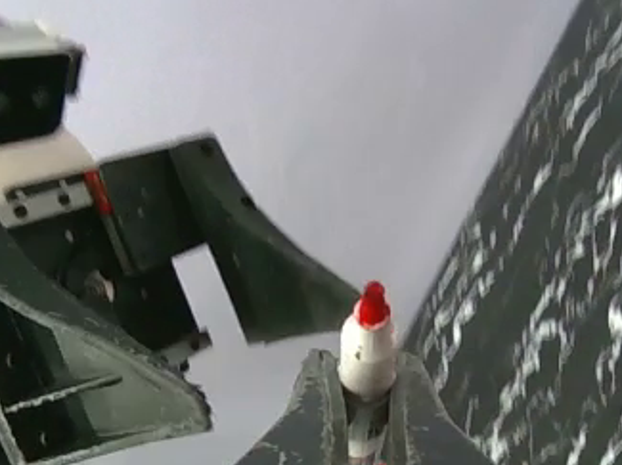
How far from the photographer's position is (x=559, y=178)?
73.4 cm

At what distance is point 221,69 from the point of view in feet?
2.707

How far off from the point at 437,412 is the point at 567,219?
0.626m

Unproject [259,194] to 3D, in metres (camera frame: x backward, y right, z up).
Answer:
(-0.845, -0.056, 0.041)

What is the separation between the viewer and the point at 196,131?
2.701 feet

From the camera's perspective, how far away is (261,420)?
2.883 feet

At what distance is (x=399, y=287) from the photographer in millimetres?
896

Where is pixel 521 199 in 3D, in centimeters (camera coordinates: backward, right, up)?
(-78.2, 22.3, 3.5)

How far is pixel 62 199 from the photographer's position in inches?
12.31

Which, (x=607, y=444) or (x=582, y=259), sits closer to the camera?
(x=607, y=444)

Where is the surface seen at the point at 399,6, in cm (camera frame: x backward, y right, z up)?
(-87.1, 10.2, 25.8)

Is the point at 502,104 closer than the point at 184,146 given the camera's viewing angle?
No

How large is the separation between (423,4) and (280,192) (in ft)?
0.905

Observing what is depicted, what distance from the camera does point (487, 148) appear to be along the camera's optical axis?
2.957 feet

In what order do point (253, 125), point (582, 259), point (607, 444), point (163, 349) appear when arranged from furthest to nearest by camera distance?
point (253, 125), point (582, 259), point (607, 444), point (163, 349)

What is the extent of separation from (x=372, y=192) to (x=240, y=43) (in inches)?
8.66

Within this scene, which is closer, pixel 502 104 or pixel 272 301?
pixel 272 301

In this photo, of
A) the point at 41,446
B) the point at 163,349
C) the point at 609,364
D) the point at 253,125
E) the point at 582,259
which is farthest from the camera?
the point at 253,125

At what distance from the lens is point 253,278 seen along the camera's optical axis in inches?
13.05

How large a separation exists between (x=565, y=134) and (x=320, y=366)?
0.697 m

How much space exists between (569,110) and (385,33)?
228 mm

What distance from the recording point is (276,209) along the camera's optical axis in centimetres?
85.1

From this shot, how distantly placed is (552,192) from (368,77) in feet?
0.845
